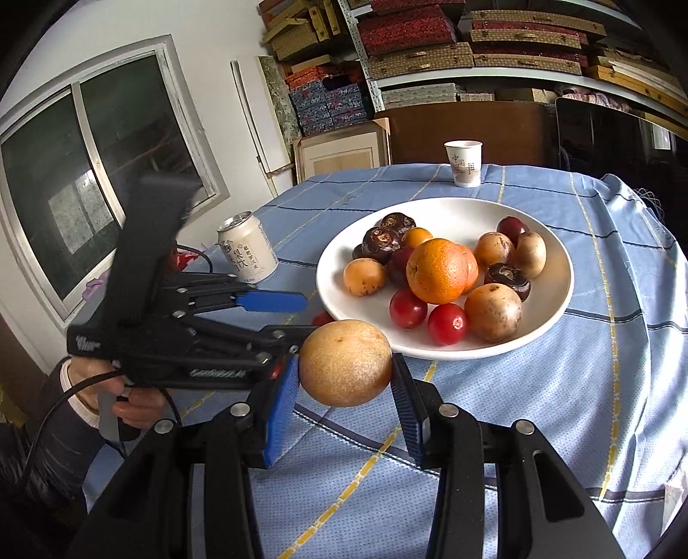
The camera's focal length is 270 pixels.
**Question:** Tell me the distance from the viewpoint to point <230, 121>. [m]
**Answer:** 1.182

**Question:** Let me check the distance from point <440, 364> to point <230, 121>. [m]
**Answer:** 1.614

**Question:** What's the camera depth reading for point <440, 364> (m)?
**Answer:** 0.189

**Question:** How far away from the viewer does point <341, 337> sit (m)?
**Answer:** 0.116

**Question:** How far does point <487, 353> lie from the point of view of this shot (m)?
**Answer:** 0.143

